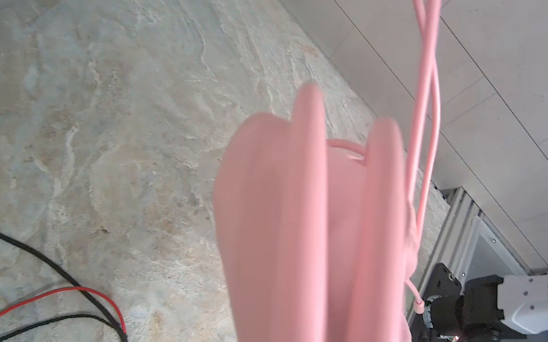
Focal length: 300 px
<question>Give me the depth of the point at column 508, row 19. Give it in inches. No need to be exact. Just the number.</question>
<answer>20</answer>
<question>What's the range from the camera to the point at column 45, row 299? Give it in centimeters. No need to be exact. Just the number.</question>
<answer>31</answer>
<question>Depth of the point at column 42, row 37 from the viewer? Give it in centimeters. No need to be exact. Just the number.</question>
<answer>43</answer>
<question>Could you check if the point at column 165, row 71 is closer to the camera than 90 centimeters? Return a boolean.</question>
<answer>True</answer>
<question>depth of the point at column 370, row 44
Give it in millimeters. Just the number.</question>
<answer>673</answer>
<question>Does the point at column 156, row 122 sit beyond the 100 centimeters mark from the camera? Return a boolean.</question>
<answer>False</answer>
